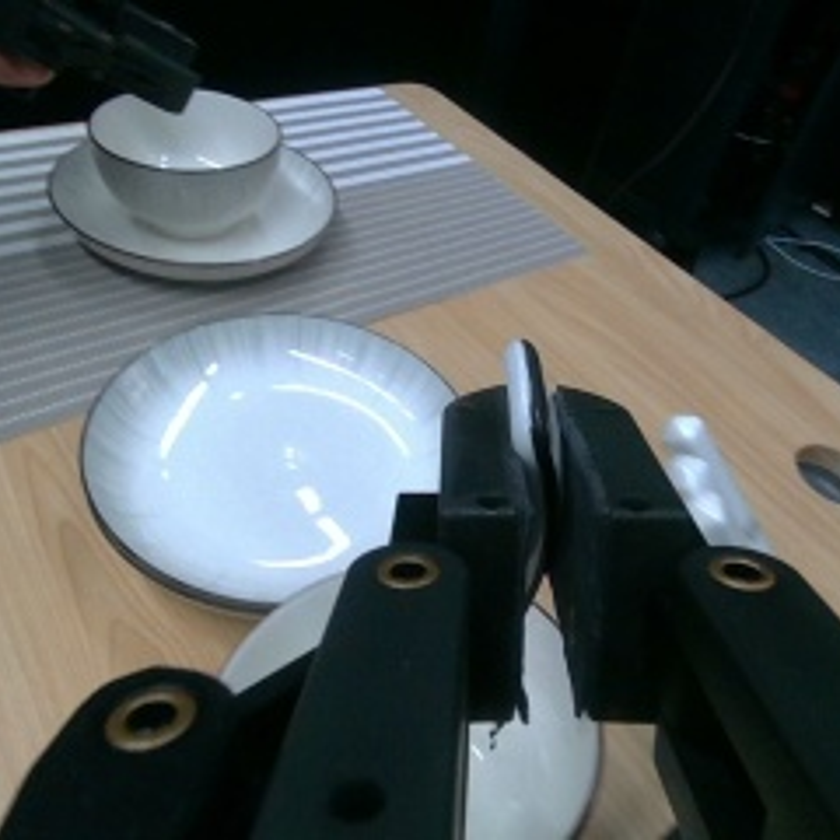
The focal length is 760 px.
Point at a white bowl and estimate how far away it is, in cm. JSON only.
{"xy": [211, 183], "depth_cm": 44.2}
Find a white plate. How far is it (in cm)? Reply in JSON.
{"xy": [260, 428], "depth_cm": 38.9}
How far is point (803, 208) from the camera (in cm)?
212.2
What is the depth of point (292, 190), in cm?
54.2
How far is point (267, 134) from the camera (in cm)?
49.6
